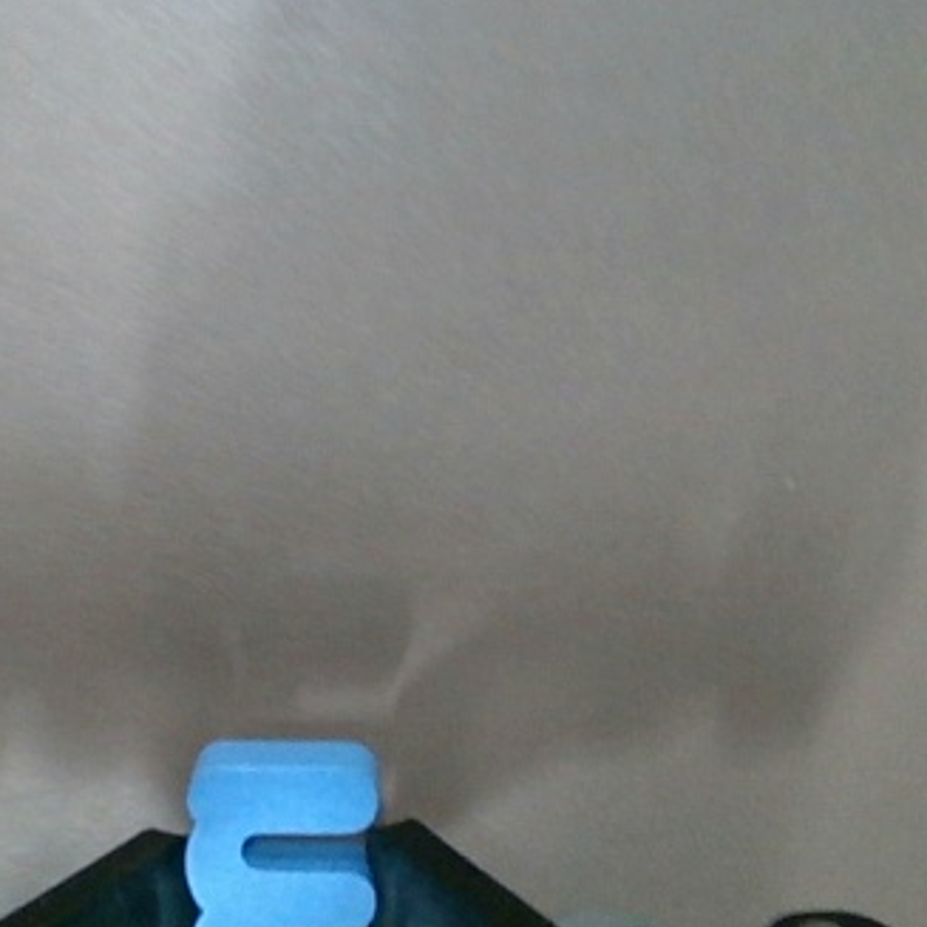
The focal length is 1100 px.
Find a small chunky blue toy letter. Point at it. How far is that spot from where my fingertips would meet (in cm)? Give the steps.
Where the fingertips would meet: pixel (285, 840), depth ≈ 16.4 cm
Small chunky blue toy letter: pixel (284, 806), depth ≈ 13.4 cm
Ahead = object depth - fingertip depth = 13.4 - 16.4 = -3.0 cm
Right of the fingertips ≈ 0.2 cm
Down from the fingertips ≈ -1.5 cm
Distance = √(ahead² + right² + down²) = √((-3.0)² + 0.2² + (-1.5)²) = 3.4 cm
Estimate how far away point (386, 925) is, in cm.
13.4
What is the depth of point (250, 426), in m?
0.158
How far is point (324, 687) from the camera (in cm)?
16.4
